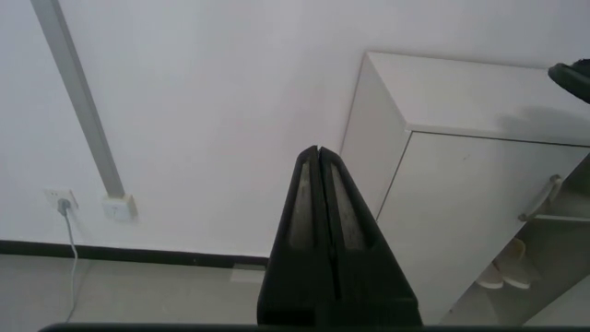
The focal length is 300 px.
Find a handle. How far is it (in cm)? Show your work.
Position in the image: (556, 181)
Edge pixels: (525, 222), (561, 178)
Size in pixels = √((561 - 525)² + (222 - 178)²) = 57 px
Physical size ≈ 9.2 cm
Depth = focal length × physical size / size in pixels = 300 × 9.2 / 57 = 48.4 cm
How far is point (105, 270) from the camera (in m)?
1.001
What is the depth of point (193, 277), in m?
1.023
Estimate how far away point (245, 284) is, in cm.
102.8
